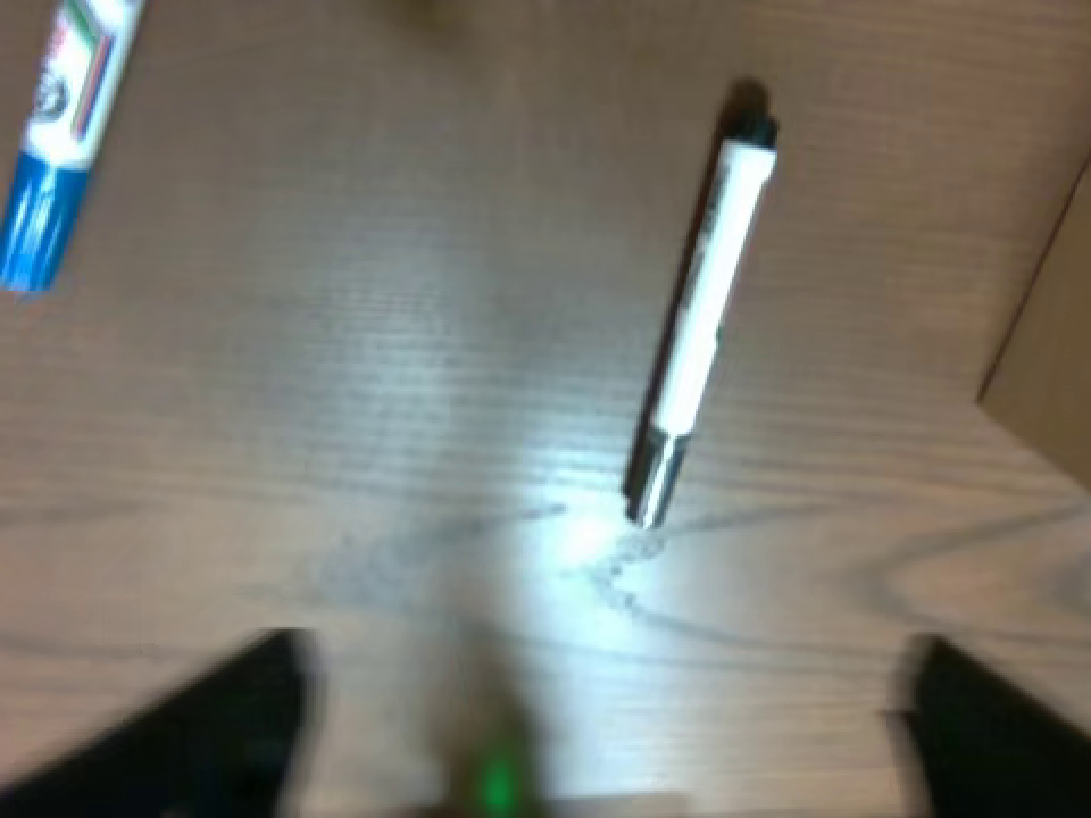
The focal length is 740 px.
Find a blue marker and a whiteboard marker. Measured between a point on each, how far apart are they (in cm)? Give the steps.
Blue marker: pixel (92, 32), depth ≈ 17.4 cm
Whiteboard marker: pixel (748, 146), depth ≈ 20.6 cm
Difference across the image ≈ 16.4 cm
Depth difference = 20.6 - 17.4 = 3.2 cm
Total distance = sqrt(difference across the image^2 + depth difference^2) = sqrt(16.4^2 + 3.2^2) = 16.7 cm
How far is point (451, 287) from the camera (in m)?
0.23
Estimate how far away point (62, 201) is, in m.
0.19
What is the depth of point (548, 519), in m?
0.27
